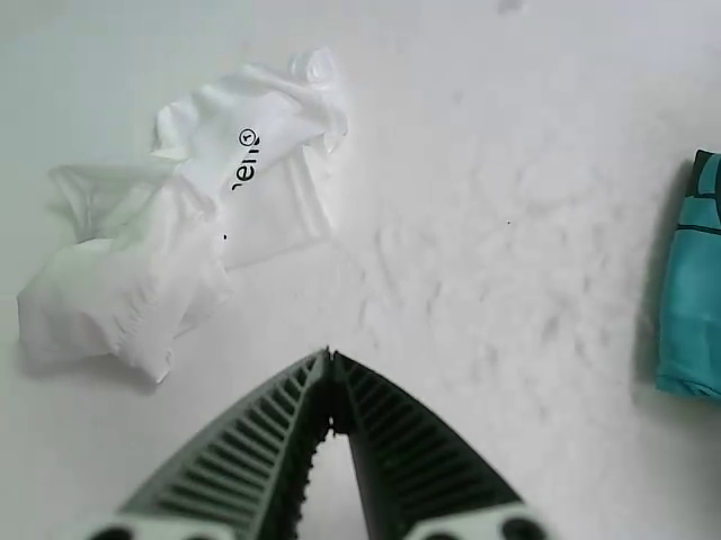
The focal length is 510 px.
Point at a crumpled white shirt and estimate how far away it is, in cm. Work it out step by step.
Location: (192, 236)
Edges: (19, 325), (341, 143)
Size in pixels = sqrt((341 - 19)^2 + (325 - 143)^2) = 370 px
Real size ≈ 22.8 cm
Distance = focal length * real size / size in pixels = 510 * 22.8 / 370 = 31.4 cm
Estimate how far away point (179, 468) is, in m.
0.088
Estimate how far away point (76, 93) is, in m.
0.404
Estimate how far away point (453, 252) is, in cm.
31.6
